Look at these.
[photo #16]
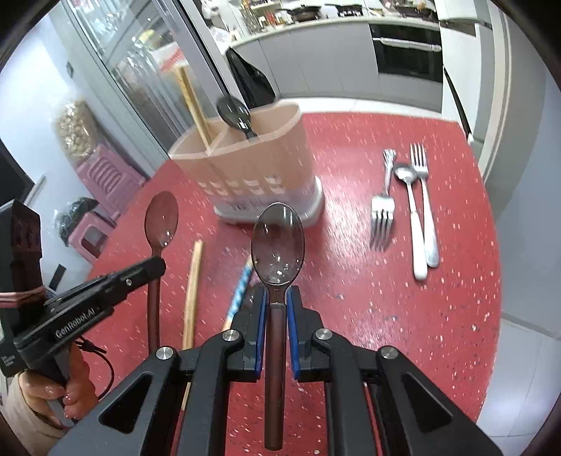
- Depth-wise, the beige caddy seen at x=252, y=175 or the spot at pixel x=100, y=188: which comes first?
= beige caddy seen at x=252, y=175
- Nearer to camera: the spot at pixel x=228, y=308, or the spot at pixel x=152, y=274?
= spot at pixel x=152, y=274
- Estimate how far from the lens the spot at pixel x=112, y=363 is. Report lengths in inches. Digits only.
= 9.2
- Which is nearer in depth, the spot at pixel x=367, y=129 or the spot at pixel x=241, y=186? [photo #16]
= spot at pixel x=241, y=186
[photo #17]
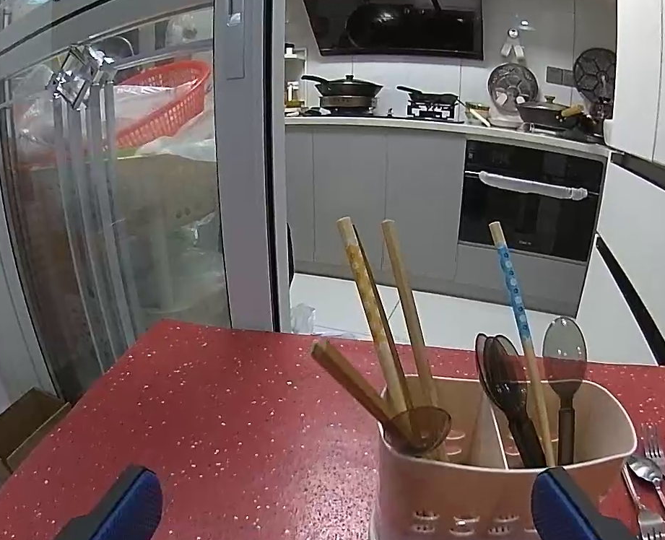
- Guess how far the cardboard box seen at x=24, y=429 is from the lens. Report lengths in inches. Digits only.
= 34.6
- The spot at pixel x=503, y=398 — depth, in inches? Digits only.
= 9.7
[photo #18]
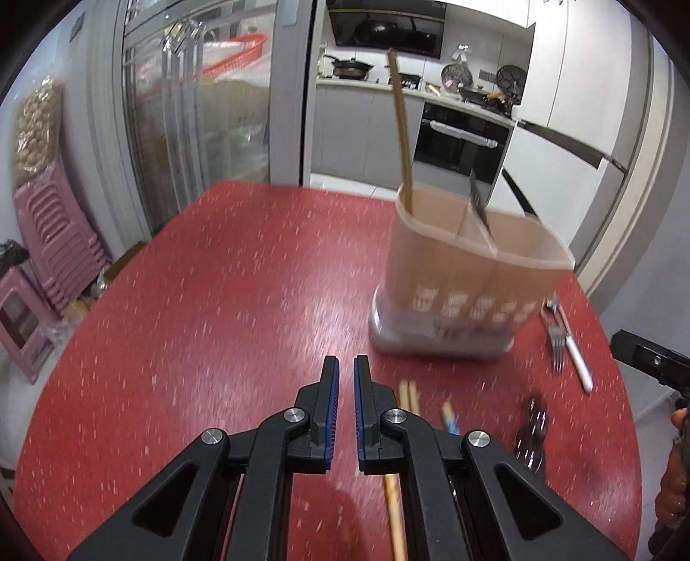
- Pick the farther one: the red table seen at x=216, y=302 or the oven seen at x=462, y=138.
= oven
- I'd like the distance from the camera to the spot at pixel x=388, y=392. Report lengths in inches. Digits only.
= 3.8
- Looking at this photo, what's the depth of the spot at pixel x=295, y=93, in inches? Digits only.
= 15.4
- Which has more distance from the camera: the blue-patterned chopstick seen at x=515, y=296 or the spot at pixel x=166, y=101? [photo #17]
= spot at pixel x=166, y=101
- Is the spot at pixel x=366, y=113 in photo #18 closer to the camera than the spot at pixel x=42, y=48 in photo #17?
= No
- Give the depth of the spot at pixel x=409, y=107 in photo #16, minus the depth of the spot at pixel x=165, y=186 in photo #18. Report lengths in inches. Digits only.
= 19.5
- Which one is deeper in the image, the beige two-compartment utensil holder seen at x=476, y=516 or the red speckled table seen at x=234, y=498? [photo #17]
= red speckled table
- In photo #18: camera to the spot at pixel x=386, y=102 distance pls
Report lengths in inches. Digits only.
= 56.3
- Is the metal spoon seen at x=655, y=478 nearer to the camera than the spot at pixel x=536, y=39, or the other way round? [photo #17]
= metal spoon seen at x=655, y=478
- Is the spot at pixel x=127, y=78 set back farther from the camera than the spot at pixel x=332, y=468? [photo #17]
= Yes
